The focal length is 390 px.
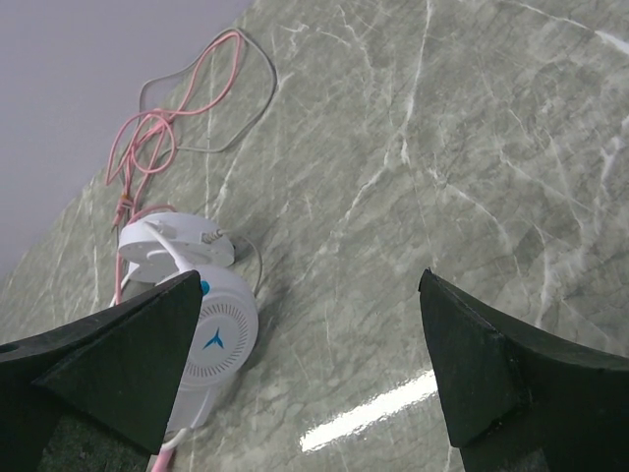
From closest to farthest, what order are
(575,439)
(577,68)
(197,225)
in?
(575,439) → (577,68) → (197,225)

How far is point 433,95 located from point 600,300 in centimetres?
18.6

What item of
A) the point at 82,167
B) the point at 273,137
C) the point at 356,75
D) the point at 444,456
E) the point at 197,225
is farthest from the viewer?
the point at 82,167

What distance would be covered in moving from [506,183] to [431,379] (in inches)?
5.23

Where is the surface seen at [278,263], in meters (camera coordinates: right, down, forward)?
(-0.038, 0.026, 0.345)

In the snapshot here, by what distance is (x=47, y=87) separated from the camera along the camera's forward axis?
1.819 feet

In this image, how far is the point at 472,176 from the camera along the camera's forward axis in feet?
0.86

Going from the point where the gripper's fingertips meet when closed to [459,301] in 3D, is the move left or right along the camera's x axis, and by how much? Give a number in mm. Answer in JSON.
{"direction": "right", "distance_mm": 45}

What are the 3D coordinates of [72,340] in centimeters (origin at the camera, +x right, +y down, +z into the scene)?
(-5.3, 2.3, 8.1)

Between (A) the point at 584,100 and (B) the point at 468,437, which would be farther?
(A) the point at 584,100

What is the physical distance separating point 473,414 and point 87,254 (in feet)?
2.10

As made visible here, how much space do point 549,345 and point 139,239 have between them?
307 millimetres

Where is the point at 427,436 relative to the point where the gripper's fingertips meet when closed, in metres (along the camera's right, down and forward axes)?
(0.068, 0.102, 0.079)

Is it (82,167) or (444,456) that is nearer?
(444,456)

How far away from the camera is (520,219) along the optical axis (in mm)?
236

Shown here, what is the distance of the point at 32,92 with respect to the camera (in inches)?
21.84

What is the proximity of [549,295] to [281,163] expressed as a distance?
0.861 ft

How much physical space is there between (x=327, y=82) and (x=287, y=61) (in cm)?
8.3

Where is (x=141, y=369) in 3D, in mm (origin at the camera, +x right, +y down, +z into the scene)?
(-48, 36, 102)

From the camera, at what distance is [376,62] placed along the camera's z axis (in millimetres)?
352

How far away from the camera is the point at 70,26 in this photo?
503mm

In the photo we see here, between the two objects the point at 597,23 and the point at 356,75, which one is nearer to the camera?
the point at 597,23

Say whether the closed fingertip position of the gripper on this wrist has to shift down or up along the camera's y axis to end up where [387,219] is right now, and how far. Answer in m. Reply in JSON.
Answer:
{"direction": "up", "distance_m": 0.029}

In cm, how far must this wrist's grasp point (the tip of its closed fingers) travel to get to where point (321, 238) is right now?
17.6

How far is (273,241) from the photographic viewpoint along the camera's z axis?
0.36 m

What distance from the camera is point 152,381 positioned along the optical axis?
0.356ft

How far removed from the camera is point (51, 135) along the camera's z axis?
0.61 meters
